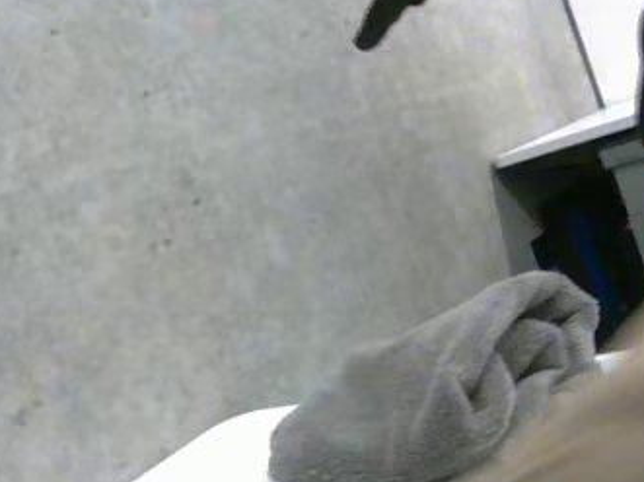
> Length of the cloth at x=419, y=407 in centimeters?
27
